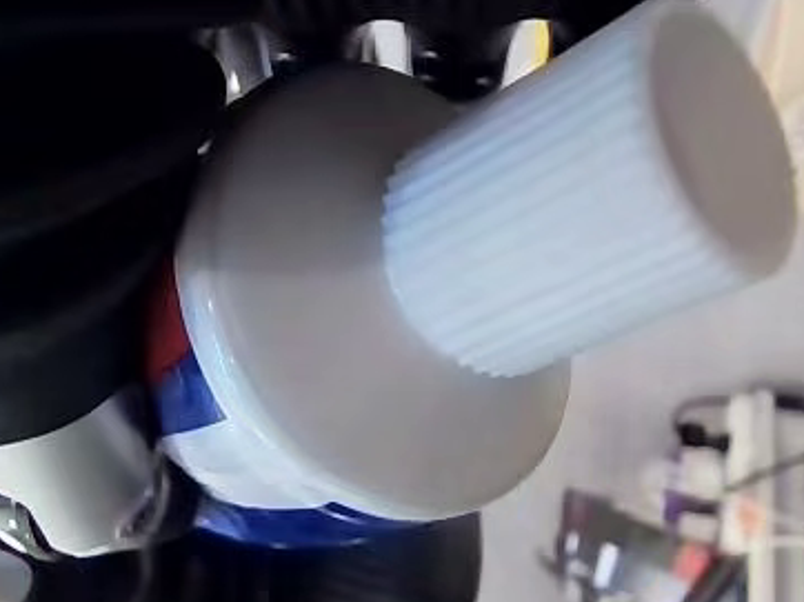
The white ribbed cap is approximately 0.03 metres in width.
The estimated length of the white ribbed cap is 0.05 metres.
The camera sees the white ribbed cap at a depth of 0.07 metres.
